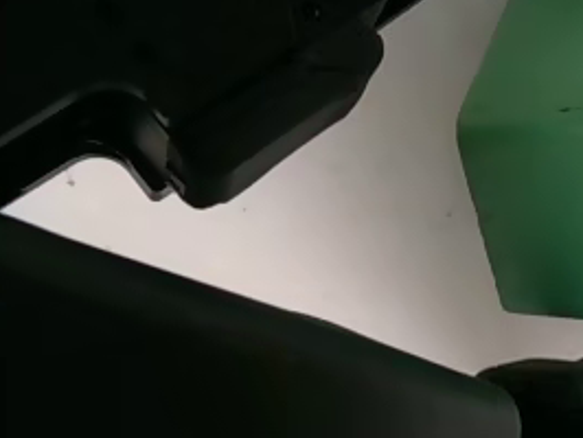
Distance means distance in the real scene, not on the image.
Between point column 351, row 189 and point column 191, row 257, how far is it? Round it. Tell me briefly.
Roughly 8cm.
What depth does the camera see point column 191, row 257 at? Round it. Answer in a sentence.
Its depth is about 29cm.
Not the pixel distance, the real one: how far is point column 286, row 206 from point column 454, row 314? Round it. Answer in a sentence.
That's roughly 6cm.
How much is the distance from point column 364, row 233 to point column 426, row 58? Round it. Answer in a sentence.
It's about 7cm.
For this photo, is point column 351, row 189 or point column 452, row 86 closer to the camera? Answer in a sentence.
The nearer one is point column 452, row 86.
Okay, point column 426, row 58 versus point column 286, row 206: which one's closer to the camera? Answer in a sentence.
Point column 426, row 58 is closest.
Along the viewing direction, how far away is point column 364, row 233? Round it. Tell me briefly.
Roughly 24cm.
